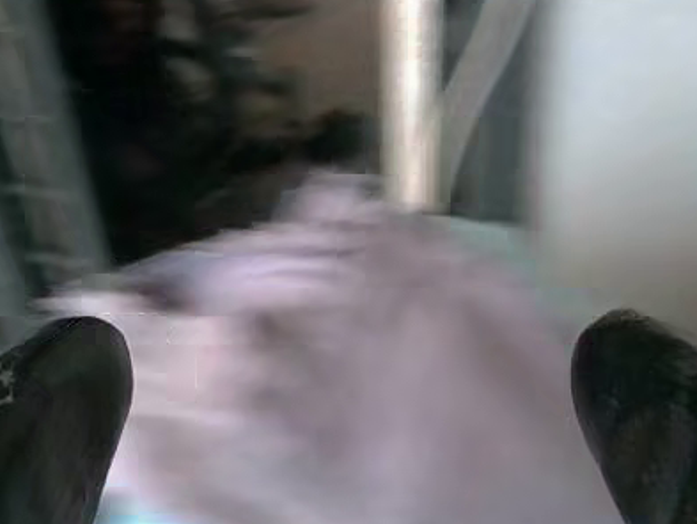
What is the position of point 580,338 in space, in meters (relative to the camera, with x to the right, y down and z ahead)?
(0.033, 0.011, 0.105)

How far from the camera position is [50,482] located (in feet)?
0.233

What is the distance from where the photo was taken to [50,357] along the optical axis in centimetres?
7.9

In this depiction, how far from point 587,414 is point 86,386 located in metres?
0.067

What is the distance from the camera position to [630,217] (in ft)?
3.019

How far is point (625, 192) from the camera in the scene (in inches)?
35.98

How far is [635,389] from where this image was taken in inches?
3.42

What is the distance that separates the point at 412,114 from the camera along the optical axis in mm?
884

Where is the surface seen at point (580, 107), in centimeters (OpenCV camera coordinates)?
(27.5, -18.3, 88.2)

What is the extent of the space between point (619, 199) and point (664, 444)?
0.893 meters

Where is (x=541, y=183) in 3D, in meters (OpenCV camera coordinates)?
(0.239, -0.096, 0.914)

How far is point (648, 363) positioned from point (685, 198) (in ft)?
3.013

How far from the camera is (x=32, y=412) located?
70 mm

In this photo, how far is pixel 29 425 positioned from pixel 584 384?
73 millimetres

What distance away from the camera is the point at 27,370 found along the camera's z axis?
7.5 cm

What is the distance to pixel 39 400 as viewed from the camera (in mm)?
71
